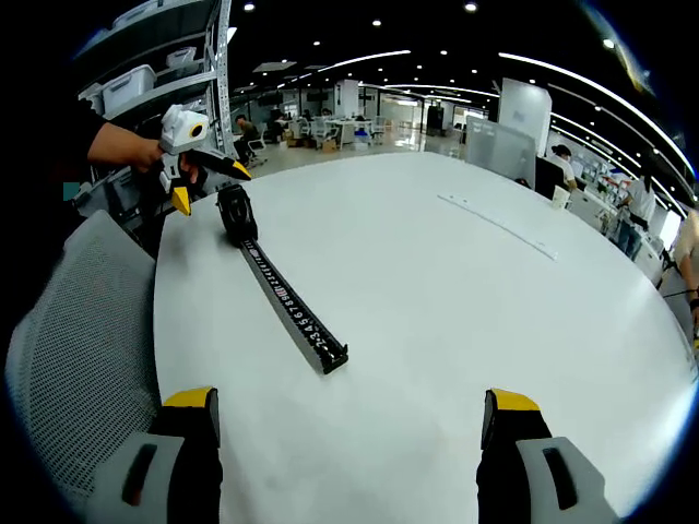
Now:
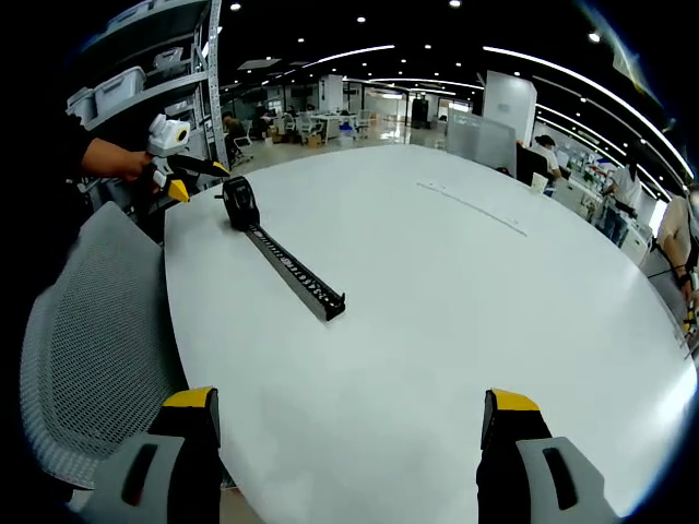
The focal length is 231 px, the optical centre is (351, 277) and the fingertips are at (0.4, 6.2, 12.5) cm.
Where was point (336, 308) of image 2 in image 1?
[337, 361]
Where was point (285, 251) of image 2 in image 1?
[281, 278]
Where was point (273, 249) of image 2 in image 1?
[268, 274]
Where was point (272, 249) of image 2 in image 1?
[266, 274]
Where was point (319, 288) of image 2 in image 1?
[317, 332]
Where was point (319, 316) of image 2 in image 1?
[315, 367]
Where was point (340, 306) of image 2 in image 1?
[341, 358]
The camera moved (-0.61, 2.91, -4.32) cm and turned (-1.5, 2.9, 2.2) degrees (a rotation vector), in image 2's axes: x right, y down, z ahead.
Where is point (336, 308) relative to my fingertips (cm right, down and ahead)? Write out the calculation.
Match in image 1: (337, 361)
Lens distortion: small
With the camera's turn undone = (337, 361) rotated by (1.5, -2.9, -2.2) degrees = (329, 355)
Parallax in y = 355 - 308 = 47 px
Pixels from centre = 355 - 277 = 78 px
Depth = (focal length * move down - pixels from centre * move ahead) / parallax = (231 * 2.91 - 78 * (-4.32)) / 47 = (672.21 - (-336.96)) / 47 = 1009.17 / 47 = 21.5 cm
Right of the camera = (x - centre x) * depth / focal length = (336 - 351) * 21.5 / 231 = -1.4 cm
Down from the camera = (y - centre y) * depth / focal length = (308 - 277) * 21.5 / 231 = 2.9 cm
Offset = (right, down, depth) - fingertips = (-1.4, 2.9, 21.5) - (0.4, 6.2, 12.5) = (-1.8, -3.3, 9.0) cm
Between the fingers? no
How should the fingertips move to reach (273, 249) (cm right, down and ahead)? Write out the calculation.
Match in image 1: (268, 274)
Lens distortion: small
With the camera's turn undone = (268, 274) rotated by (1.5, -2.9, -2.2) degrees = (254, 271)
Parallax in y = 271 - 249 = 22 px
Pixels from centre = 271 - 277 = -6 px
Depth = (focal length * move down - pixels from centre * move ahead) / parallax = (231 * 2.91 - (-6) * (-4.32)) / 22 = (672.21 - 25.92) / 22 = 646.29 / 22 = 29.4 cm
Right of the camera ~ -10.4 cm
Down from the camera ~ -3.8 cm
Offset = (right, down, depth) - fingertips = (-10.4, -3.8, 29.4) - (0.4, 6.2, 12.5) = (-10.8, -10.0, 16.9) cm
Between the fingers? no
